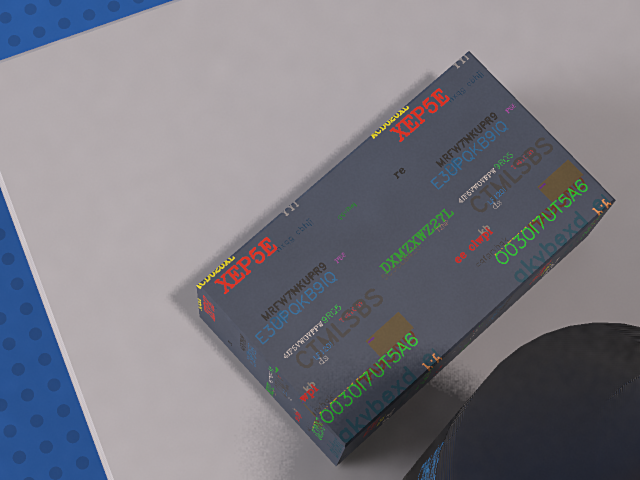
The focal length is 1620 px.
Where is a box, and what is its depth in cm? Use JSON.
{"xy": [401, 256], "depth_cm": 53.9}
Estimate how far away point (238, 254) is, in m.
0.536
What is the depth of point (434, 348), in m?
0.531
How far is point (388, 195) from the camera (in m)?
0.544
